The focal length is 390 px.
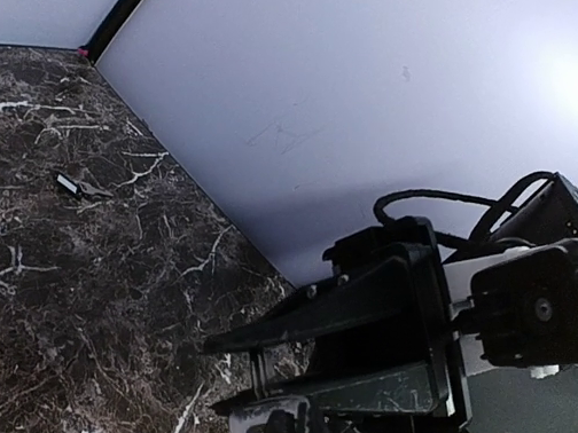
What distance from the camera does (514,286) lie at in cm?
10.6

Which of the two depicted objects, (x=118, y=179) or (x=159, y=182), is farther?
(x=159, y=182)

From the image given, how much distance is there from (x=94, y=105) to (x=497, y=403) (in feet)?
3.792

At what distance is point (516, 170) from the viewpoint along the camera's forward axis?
60.7 cm

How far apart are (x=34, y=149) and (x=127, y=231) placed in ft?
0.536

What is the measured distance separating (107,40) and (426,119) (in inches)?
25.95

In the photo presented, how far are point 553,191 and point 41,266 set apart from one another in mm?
418

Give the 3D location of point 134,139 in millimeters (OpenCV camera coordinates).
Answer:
(-257, -129, 615)

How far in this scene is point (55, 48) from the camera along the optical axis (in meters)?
0.628

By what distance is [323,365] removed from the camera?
7.17 inches

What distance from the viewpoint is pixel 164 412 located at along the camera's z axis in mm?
332

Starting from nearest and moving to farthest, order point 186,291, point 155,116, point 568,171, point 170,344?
point 170,344
point 186,291
point 568,171
point 155,116

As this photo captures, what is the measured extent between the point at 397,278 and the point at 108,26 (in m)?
0.808

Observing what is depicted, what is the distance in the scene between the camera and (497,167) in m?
0.616

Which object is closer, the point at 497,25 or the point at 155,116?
the point at 497,25

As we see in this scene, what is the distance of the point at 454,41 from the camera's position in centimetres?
58.0

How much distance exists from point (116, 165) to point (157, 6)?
387 mm

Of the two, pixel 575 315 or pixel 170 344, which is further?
pixel 170 344

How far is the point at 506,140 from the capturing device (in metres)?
0.600

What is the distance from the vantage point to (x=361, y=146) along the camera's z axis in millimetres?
669

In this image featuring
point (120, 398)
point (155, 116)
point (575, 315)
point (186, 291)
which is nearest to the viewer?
point (575, 315)

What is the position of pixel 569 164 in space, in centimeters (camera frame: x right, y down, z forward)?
(50.1, -9.3, 57.7)

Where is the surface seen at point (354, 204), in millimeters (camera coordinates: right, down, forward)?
(118, -22, 699)
